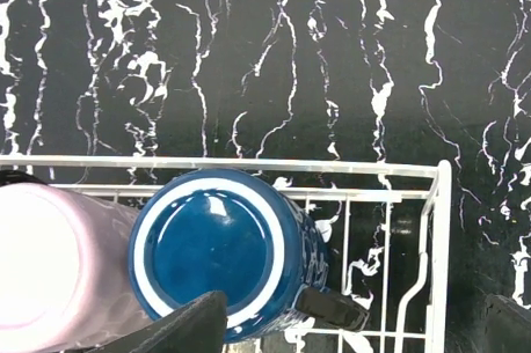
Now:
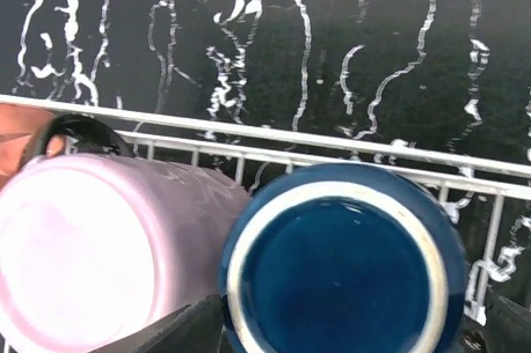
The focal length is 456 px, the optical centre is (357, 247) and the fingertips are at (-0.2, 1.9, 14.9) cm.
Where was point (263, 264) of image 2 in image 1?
[160, 243]
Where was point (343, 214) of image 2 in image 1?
[214, 201]
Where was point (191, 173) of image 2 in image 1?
[112, 204]
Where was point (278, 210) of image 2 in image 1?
[168, 202]
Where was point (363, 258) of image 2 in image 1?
[228, 228]
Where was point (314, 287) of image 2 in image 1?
[197, 253]
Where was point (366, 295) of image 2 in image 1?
[234, 254]
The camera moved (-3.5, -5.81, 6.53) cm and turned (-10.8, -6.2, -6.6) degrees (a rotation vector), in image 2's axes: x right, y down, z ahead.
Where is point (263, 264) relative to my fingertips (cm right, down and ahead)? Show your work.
In image 1: (160, 243)
Lens distortion: small
With the camera's turn undone = (160, 243) rotated by (10.8, 6.2, 6.6) degrees = (219, 138)
Shift in y = 138 - 264 = -126 px
Pixels from centre = 138 - 247 = -109 px
Depth = (focal length * move down - pixels from centre * move ahead) / shift = (456 * (-5.81) - (-109) * 6.53) / (-126) = (-2649.36 - (-711.77)) / (-126) = -1937.59 / (-126) = 15.4 cm
Right of the camera = (x - centre x) * depth / focal length = (263 - 357) * 15.4 / 456 = -3.2 cm
Down from the camera = (y - centre y) * depth / focal length = (264 - 247) * 15.4 / 456 = 0.6 cm
From the fingertips = (right, down, depth) - fingertips = (-3.2, 0.6, 15.4) - (-0.2, 1.9, 14.9) = (-3.0, -1.3, 0.5) cm
Would closing now pinch that exact spot? maybe
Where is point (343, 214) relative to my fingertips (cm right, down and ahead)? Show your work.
In image 1: (214, 201)
Lens distortion: small
With the camera's turn undone = (214, 201) rotated by (10.8, 6.2, 6.6) degrees = (273, 100)
Shift in y = 100 - 214 = -114 px
Pixels from centre = 100 - 247 = -147 px
Depth = (focal length * move down - pixels from centre * move ahead) / shift = (456 * (-5.81) - (-147) * 6.53) / (-114) = (-2649.36 - (-959.91)) / (-114) = -1689.45 / (-114) = 14.8 cm
Right of the camera = (x - centre x) * depth / focal length = (343 - 357) * 14.8 / 456 = -0.5 cm
Down from the camera = (y - centre y) * depth / focal length = (214 - 247) * 14.8 / 456 = -1.1 cm
From the fingertips = (right, down, depth) - fingertips = (-0.5, -1.1, 14.8) - (-0.2, 1.9, 14.9) = (-0.3, -3.0, -0.1) cm
Would closing now pinch that exact spot? no
